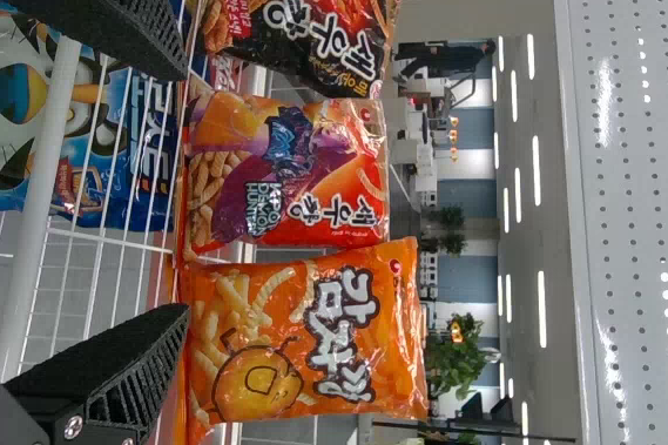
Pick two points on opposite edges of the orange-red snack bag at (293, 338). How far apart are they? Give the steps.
True size ≈ 13.0 cm
Opposite edges: (285, 263), (303, 414)
Size in pixels = √((303 − 285)² + (414 − 263)²) = 152 px
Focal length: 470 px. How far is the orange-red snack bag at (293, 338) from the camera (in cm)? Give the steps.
Distance from the camera = focal length × true size ÷ size in pixels = 470 × 13.0 ÷ 152 = 40.2 cm
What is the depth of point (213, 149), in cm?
39.7
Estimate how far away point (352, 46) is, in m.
0.479
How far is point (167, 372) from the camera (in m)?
0.117
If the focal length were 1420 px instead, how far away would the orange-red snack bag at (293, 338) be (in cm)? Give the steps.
Distance from the camera = focal length × true size ÷ size in pixels = 1420 × 13.0 ÷ 152 = 121.4 cm
